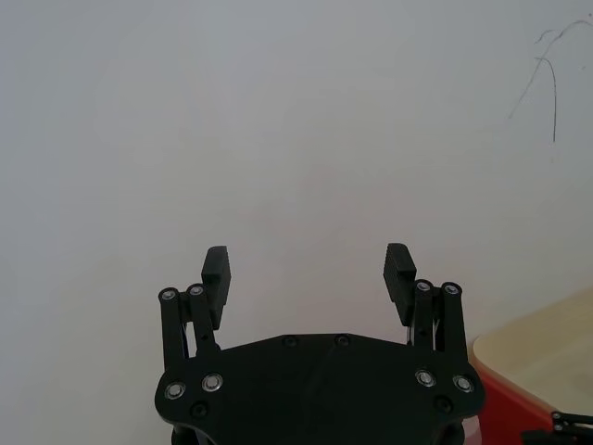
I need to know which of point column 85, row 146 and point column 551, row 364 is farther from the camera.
point column 551, row 364
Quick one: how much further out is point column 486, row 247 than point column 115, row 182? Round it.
0.17 metres
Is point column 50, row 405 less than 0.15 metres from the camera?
nope
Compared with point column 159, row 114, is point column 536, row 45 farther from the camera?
yep
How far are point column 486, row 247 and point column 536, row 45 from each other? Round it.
0.27 metres
